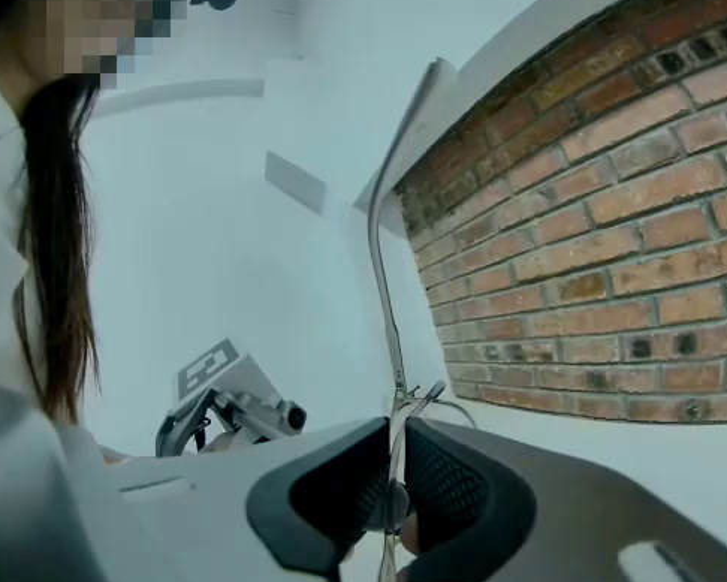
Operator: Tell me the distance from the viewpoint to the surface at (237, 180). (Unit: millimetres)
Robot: I'd say 641 millimetres.
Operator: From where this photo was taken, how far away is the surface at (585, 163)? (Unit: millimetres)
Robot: Looks like 247 millimetres.
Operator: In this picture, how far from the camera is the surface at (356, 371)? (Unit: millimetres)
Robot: The depth is 609 millimetres.
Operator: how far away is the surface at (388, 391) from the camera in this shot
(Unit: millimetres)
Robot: It's about 616 millimetres away.
